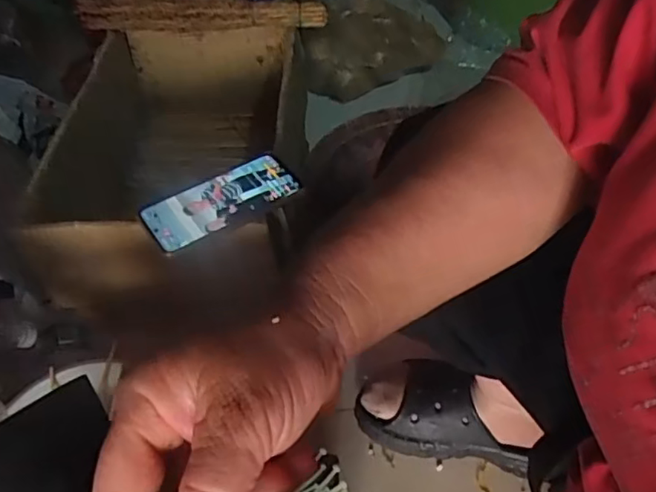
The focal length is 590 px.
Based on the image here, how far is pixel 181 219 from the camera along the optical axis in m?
0.602

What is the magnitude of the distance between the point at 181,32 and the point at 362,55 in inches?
13.67

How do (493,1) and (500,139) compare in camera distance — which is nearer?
(500,139)

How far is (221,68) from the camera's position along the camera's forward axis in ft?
3.075

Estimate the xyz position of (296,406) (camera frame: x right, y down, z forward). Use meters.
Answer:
(-0.012, 0.061, 0.224)

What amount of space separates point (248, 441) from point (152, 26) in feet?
2.579

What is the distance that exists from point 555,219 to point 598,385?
10.1cm

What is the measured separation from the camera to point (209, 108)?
1.003 m

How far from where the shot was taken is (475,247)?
292mm

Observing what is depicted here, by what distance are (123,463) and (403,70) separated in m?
1.016

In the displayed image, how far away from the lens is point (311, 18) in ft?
2.853

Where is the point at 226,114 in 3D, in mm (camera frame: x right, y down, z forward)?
(-174, -225, 1016)

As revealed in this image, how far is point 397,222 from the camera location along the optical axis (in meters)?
0.272

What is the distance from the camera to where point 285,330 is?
0.765 feet

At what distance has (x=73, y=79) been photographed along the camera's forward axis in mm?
1112

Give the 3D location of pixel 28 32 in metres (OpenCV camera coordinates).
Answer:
(-0.582, -0.416, 1.174)

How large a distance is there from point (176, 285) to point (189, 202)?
0.413 feet

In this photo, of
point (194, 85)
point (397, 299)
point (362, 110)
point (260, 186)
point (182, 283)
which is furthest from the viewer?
point (362, 110)

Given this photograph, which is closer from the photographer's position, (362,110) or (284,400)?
(284,400)

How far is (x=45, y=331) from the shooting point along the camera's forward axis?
727mm

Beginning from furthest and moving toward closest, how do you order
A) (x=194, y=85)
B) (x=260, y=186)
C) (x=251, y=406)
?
1. (x=194, y=85)
2. (x=260, y=186)
3. (x=251, y=406)

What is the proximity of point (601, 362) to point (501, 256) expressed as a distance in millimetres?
83

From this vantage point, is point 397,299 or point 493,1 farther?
point 493,1
